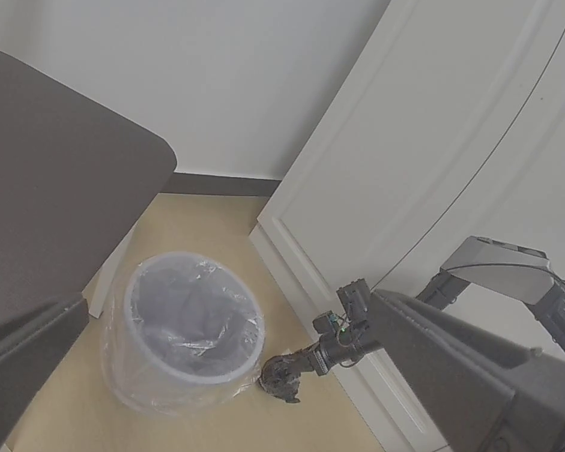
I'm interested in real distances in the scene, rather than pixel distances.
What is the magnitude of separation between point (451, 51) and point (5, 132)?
0.786 meters

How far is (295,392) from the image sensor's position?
0.659 meters

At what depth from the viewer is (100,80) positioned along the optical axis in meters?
0.585

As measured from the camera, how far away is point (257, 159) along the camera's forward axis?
1.120 m

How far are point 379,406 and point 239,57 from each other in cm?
97.1

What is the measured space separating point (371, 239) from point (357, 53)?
26.61 inches

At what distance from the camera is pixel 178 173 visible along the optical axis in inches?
37.45

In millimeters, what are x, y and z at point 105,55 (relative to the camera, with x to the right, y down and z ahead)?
(-392, -370, 547)

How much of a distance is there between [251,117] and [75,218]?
0.810m

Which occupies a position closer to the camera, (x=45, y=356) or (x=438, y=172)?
(x=45, y=356)

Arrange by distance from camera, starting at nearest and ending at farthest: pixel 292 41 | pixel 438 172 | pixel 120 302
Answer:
1. pixel 120 302
2. pixel 438 172
3. pixel 292 41

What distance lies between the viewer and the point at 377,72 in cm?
69.4

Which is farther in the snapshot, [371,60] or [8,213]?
[371,60]

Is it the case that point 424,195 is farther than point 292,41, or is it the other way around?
point 292,41

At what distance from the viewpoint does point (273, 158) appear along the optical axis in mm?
1168

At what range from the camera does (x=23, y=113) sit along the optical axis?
248 millimetres

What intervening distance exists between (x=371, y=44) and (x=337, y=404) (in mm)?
910

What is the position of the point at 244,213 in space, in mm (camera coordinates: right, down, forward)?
(-140, -42, 1146)

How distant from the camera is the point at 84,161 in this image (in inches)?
10.42

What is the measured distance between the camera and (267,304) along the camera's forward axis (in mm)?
905

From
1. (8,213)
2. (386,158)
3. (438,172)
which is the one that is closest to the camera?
(8,213)

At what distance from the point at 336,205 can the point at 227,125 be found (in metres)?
0.415

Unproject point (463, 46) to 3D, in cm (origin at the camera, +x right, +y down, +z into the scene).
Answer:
(40.3, -34.9, 54.9)
